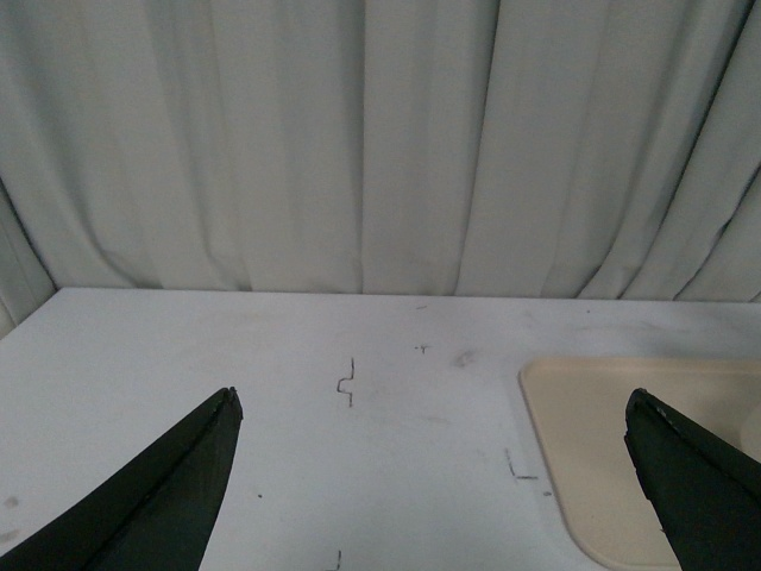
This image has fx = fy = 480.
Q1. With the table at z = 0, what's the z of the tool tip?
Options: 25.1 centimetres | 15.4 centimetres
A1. 25.1 centimetres

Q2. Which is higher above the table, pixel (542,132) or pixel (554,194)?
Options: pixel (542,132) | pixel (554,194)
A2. pixel (542,132)

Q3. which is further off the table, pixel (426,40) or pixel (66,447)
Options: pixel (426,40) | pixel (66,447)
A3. pixel (426,40)

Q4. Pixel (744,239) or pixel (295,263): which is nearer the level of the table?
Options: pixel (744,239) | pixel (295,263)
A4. pixel (295,263)

